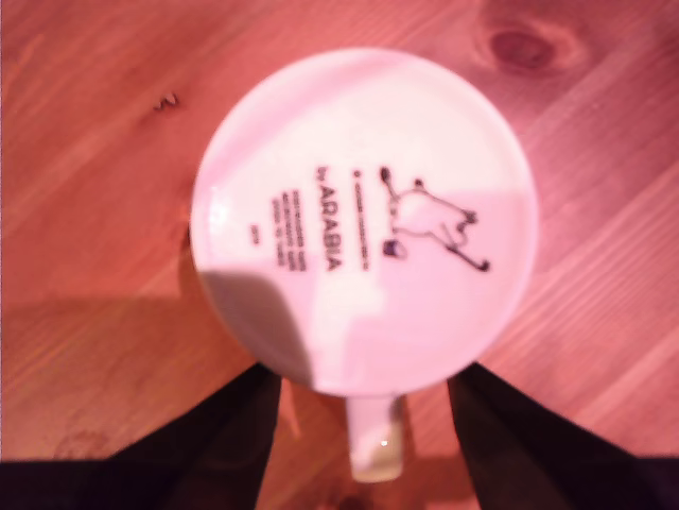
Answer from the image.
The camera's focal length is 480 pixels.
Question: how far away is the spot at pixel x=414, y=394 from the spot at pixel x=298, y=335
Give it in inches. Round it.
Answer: 4 inches.

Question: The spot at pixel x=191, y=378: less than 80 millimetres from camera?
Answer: No.

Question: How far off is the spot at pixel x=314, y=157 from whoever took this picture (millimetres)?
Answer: 84 millimetres.

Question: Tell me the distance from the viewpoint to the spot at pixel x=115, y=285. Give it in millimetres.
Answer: 174 millimetres.

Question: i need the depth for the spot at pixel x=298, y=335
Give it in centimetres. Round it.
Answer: 9 centimetres.

